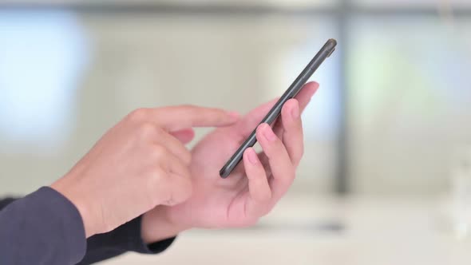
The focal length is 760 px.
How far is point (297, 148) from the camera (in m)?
0.646
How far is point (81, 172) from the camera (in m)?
0.613
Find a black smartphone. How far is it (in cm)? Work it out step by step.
Pixel: (280, 104)
Endpoints: (221, 176), (334, 40)
Apparent span = sqrt((334 - 221)**2 + (176 - 40)**2) = 177 px
Actual span ~ 14.5 cm
Depth = focal length * actual span / apparent span = 760 * 14.5 / 177 = 62.3 cm
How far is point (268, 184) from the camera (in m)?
0.656
